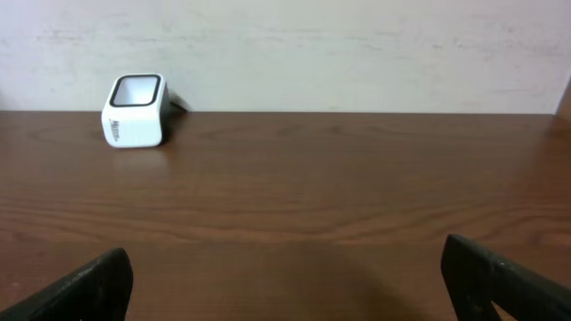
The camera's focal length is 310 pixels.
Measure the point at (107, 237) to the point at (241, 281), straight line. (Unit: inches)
6.2
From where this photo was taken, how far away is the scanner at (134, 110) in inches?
18.0
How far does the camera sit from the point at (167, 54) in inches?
21.9
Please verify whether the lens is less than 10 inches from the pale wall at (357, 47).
no
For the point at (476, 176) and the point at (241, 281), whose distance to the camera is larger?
point at (476, 176)
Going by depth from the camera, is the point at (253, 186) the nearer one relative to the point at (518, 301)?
no
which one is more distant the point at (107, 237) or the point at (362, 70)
point at (362, 70)
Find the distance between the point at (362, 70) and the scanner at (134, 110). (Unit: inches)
15.8
